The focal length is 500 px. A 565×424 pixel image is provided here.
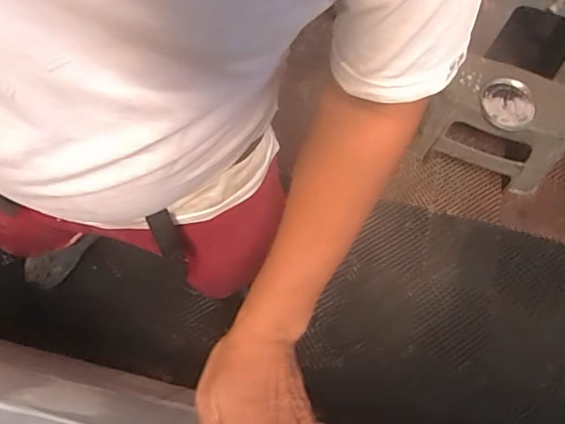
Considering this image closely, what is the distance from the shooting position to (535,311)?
1402 mm

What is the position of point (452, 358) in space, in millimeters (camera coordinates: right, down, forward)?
(454, 380, 1354)

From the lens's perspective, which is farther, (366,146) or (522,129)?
(522,129)

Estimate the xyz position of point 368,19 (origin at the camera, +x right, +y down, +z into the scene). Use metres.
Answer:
(0.056, -0.124, 0.305)

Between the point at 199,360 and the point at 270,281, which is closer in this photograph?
the point at 270,281

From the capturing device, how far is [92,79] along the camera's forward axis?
0.953 feet

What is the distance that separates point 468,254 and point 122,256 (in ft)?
3.210

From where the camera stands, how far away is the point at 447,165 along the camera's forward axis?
4.845ft

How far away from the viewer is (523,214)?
1474mm

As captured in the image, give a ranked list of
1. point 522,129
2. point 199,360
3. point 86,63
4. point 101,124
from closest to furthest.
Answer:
point 86,63 < point 101,124 < point 522,129 < point 199,360

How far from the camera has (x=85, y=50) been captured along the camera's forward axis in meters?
0.271

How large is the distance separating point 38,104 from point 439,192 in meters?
1.333

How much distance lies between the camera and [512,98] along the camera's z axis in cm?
124.0

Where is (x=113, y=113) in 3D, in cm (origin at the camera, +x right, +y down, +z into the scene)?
(-10.6, -6.4, 31.9)

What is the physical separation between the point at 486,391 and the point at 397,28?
1.254 m

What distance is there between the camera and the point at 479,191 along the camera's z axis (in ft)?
4.807

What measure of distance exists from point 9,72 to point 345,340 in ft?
3.968

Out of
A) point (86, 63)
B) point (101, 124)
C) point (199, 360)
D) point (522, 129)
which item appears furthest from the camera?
point (199, 360)

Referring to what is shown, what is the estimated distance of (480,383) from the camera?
1.338 m

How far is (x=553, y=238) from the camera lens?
1467mm

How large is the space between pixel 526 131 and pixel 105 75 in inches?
48.51

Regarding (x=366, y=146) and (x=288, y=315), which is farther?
(x=288, y=315)

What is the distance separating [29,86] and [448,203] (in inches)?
53.29
